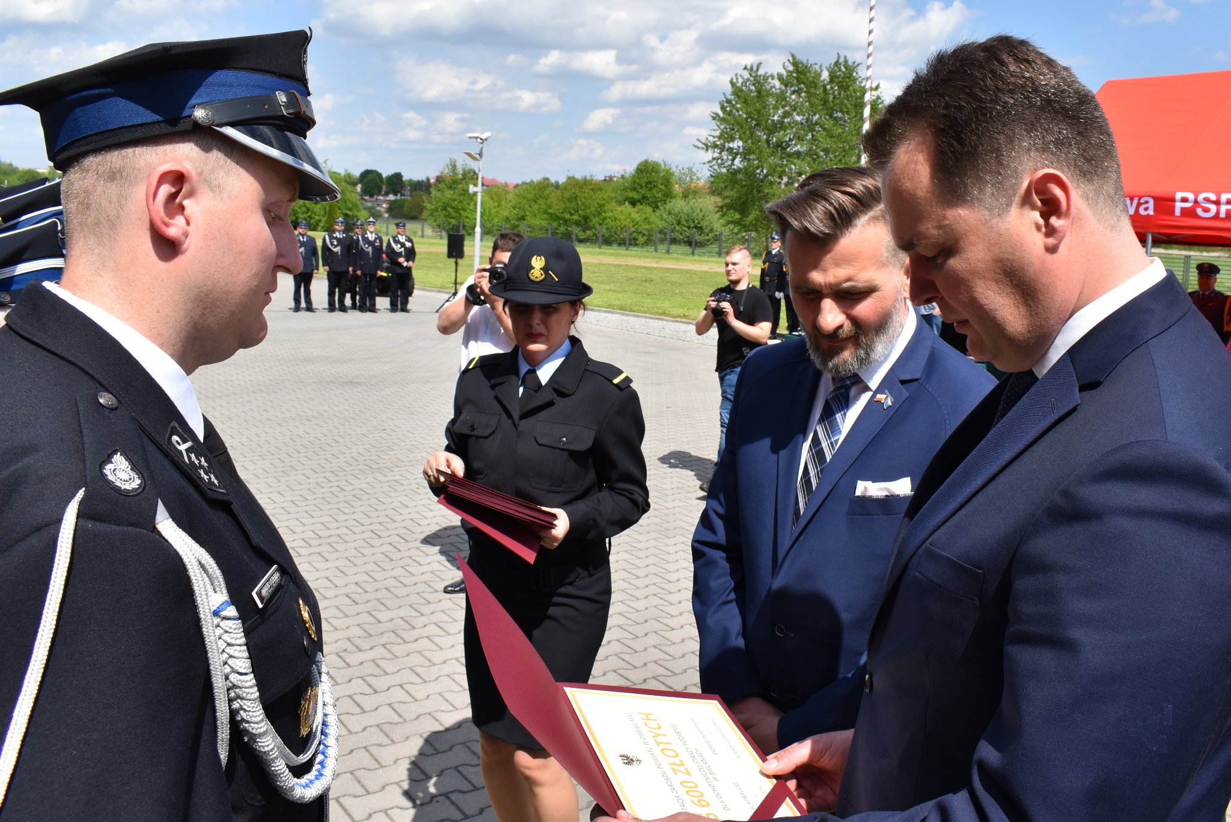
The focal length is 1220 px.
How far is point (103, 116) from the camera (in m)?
2.076
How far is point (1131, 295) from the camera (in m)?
2.027
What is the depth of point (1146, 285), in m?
2.029
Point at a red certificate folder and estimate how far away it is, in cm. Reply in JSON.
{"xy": [497, 515], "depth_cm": 318.7}
